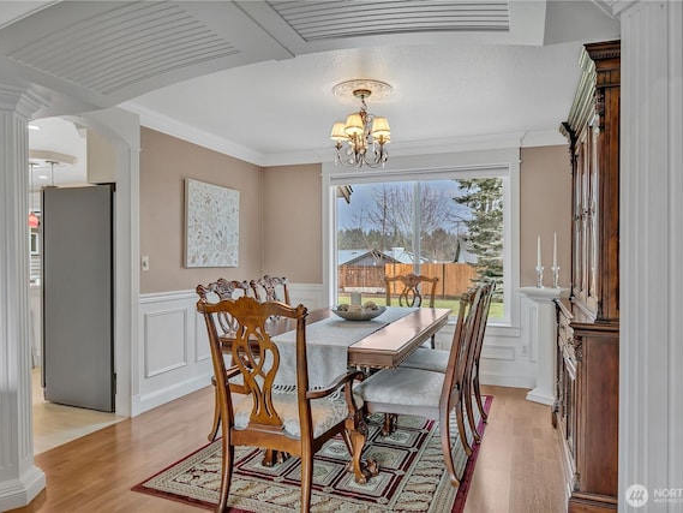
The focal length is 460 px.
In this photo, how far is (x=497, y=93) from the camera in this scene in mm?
3286

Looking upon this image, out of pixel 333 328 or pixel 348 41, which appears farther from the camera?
pixel 333 328

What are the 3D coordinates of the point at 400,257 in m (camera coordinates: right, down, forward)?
(0.64, 0.01, 5.03)

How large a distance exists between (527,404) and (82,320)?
12.4 ft

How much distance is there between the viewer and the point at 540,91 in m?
3.25

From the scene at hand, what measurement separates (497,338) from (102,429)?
11.4ft

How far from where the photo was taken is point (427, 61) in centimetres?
274

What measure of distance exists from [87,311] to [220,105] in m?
2.02

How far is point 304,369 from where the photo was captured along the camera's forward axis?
203cm

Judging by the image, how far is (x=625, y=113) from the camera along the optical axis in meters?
1.27

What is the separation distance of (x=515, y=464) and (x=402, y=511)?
34.9 inches

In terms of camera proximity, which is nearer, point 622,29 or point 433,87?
point 622,29

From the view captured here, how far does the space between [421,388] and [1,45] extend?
253 cm

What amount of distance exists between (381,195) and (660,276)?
4.00 meters

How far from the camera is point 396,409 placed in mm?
2543

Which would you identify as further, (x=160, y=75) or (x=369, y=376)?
(x=369, y=376)

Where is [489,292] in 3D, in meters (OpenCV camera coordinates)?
(0.98, 0.24, 3.06)

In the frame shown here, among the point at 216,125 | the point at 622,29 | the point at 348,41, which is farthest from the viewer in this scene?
the point at 216,125

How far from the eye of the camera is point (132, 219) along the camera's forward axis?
12.0 feet

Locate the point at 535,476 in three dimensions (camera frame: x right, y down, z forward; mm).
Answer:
(1091, 1232, 2566)

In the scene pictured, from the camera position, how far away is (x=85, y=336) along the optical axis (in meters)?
3.87

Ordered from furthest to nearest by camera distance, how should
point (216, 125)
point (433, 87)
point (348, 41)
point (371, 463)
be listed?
point (216, 125)
point (433, 87)
point (371, 463)
point (348, 41)

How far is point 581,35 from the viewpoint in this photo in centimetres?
167
